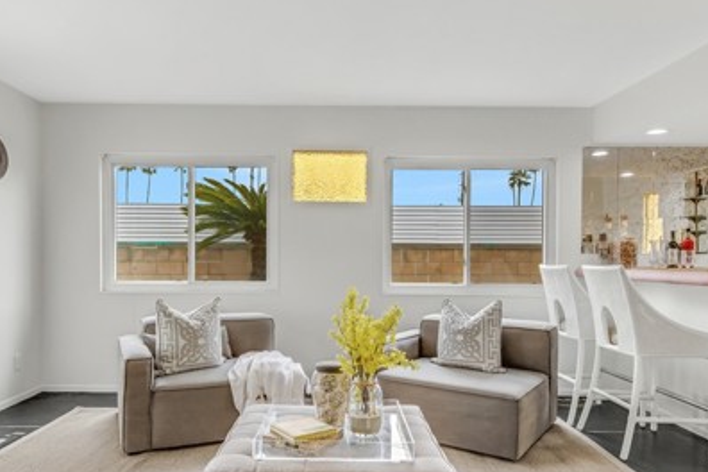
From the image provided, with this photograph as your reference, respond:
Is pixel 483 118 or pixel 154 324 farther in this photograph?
pixel 483 118

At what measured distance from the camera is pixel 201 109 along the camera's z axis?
484cm

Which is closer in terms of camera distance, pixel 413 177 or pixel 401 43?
pixel 401 43

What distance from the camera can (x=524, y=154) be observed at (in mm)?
4964

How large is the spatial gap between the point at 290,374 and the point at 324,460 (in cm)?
139

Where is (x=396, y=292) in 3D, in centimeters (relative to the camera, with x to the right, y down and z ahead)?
(35, 49, 486)

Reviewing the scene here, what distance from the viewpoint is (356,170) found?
4.84 meters

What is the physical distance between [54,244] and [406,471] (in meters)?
3.95

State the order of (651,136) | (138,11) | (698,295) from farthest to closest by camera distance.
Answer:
(651,136) > (698,295) > (138,11)

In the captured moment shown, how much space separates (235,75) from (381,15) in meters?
1.38

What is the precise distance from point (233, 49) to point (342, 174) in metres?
1.56

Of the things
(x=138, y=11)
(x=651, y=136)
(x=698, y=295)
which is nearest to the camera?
(x=138, y=11)

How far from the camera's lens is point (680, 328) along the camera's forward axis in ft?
10.9

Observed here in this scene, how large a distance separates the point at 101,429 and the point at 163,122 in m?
2.55

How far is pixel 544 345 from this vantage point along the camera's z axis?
371 cm

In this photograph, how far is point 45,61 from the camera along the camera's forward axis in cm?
378

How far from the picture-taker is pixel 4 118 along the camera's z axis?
14.0 ft

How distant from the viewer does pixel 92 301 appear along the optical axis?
4702 mm

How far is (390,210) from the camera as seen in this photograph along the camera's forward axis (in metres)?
5.00

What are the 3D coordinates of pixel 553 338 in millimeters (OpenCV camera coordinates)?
(1294, 677, 3731)

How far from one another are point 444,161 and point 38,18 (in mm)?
3222

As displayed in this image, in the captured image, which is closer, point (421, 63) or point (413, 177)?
point (421, 63)

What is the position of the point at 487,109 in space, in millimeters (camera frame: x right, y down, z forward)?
(1122, -1061, 4966)
